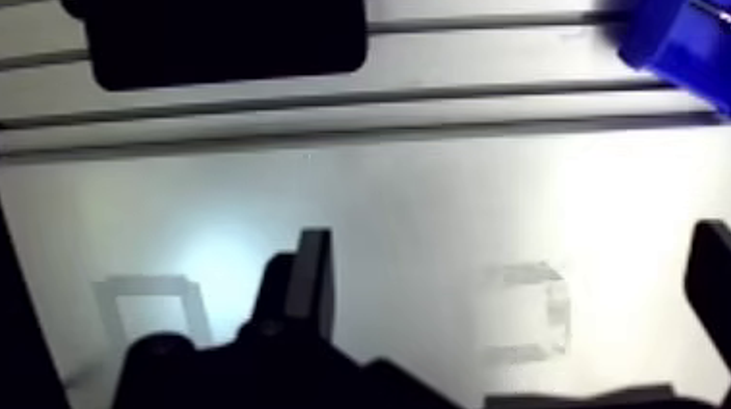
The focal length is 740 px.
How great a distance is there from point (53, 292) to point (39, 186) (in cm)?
10.1

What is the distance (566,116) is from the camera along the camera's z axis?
523 millimetres

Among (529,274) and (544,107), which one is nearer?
(544,107)

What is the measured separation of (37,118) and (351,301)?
0.295 metres

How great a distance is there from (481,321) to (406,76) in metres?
0.209

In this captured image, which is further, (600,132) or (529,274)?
(529,274)

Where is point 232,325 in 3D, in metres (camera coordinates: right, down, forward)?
(-0.110, 0.100, 0.602)

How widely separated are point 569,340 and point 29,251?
46.1 cm

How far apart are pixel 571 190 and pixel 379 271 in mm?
159

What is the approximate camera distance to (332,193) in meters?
0.548

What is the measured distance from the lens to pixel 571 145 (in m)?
0.520

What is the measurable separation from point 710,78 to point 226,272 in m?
0.397

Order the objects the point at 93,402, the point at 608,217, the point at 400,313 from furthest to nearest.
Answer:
the point at 93,402 → the point at 400,313 → the point at 608,217

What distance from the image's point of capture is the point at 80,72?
1.724 feet

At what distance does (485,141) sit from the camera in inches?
20.58

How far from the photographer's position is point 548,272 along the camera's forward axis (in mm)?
567

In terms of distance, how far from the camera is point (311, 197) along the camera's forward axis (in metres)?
0.550

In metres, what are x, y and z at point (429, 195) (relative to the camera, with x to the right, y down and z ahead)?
(0.047, -0.006, 0.543)

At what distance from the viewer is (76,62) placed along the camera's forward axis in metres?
0.523

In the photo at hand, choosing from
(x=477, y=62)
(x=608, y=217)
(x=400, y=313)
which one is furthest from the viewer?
(x=400, y=313)

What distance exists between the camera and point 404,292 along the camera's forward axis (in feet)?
1.903

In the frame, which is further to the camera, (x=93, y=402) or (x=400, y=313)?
(x=93, y=402)

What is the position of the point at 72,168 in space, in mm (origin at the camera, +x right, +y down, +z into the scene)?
(-231, -26, 551)
